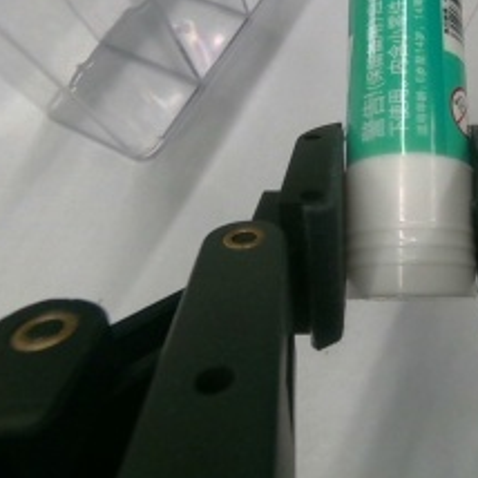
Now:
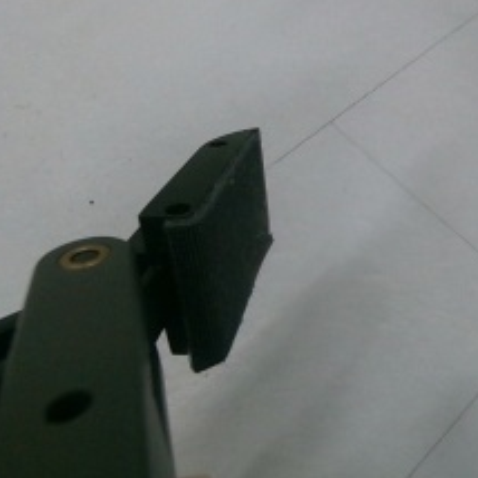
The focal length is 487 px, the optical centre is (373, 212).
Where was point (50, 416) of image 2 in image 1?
on the gripper
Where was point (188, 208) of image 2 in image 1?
on the gripper
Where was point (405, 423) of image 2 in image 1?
out of view
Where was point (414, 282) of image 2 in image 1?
out of view
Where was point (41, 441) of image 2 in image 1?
on the gripper
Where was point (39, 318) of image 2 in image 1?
on the gripper
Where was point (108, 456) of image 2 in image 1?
on the gripper
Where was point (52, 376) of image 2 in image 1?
on the gripper
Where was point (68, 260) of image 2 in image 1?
on the gripper
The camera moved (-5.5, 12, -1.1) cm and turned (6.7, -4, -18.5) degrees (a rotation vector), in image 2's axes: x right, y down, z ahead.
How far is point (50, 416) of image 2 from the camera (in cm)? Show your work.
Same point in image 1: it moves with the camera, so can't triangulate
Depth by eye ≈ 5.2 cm
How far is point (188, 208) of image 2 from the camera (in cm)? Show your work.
Same point in image 1: it moves with the camera, so can't triangulate
Depth by eye ≈ 7.9 cm
